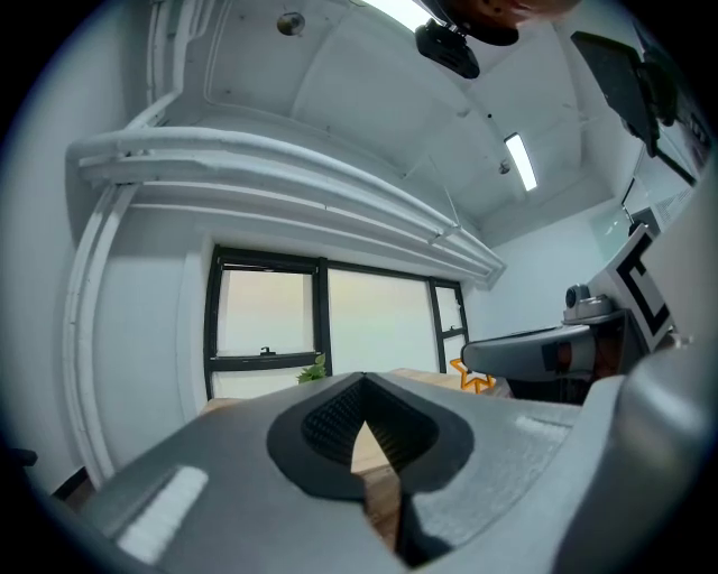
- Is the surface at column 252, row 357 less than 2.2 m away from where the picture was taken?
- Yes
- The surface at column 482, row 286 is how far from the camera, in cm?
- Maybe 279.2 cm.
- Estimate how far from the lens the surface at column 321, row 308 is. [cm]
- I'd estimate 136.2 cm.
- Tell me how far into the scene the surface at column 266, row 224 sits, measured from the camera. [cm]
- 105.9 cm from the camera.
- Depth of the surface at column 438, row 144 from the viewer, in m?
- Roughly 1.601 m from the viewpoint.
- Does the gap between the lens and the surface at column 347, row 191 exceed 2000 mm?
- No
